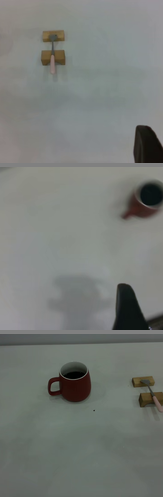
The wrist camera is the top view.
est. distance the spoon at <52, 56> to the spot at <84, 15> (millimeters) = 203
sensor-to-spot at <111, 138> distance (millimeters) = 458
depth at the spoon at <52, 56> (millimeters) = 530
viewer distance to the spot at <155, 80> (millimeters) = 534
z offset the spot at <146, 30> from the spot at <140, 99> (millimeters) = 115
